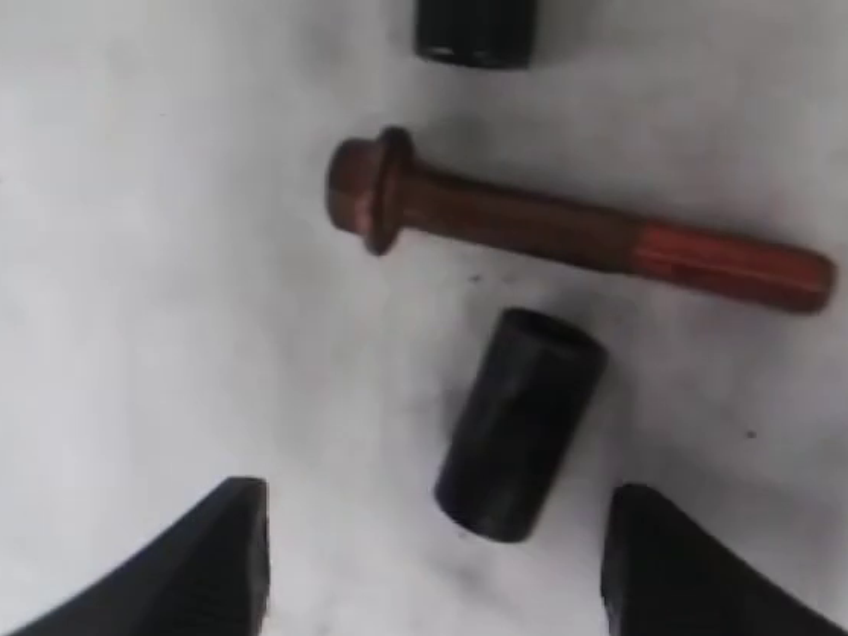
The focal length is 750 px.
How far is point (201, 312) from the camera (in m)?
0.143
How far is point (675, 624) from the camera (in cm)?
9.1
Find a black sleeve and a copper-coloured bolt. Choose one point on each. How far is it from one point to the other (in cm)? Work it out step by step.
Black sleeve: at (519, 425), depth ≈ 11.1 cm
Copper-coloured bolt: at (580, 235), depth ≈ 10.9 cm
Offset in the image plane ≈ 2.9 cm
Depth offset = 11.1 - 10.9 = 0.2 cm
Straight-line distance = √(offset in the image plane² + depth offset²) = √(2.9² + 0.2²) = 2.9 cm
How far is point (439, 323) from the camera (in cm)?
12.8
